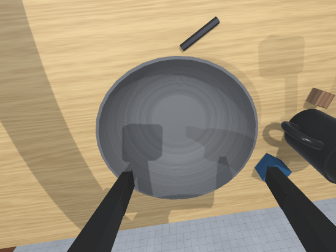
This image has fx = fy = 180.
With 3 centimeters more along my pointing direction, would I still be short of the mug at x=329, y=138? yep
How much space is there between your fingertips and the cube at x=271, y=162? I'd put it at 172 millimeters.
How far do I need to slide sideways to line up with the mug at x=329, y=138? I'd say 154 millimeters to the right.
